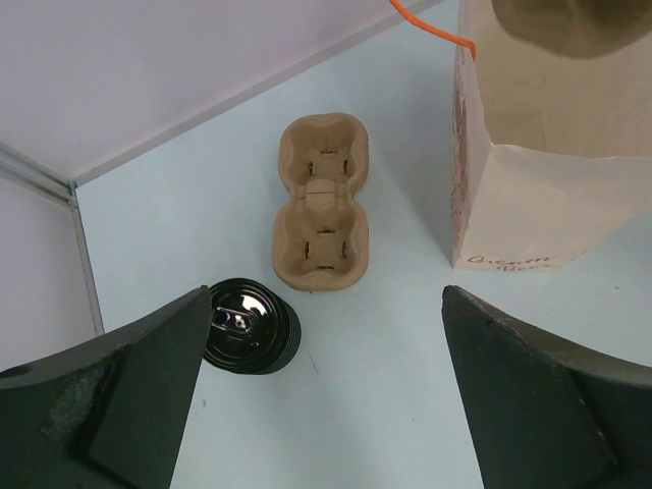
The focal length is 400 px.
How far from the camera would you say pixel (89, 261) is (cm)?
56.6 cm or so.

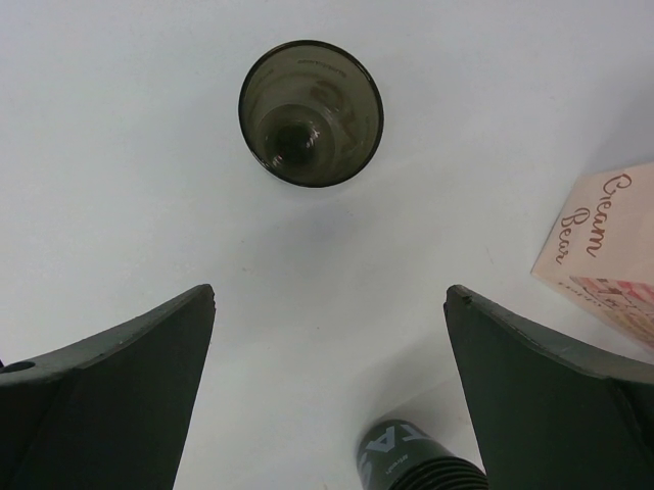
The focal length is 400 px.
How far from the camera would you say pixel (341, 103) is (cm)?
29.1 cm or so.

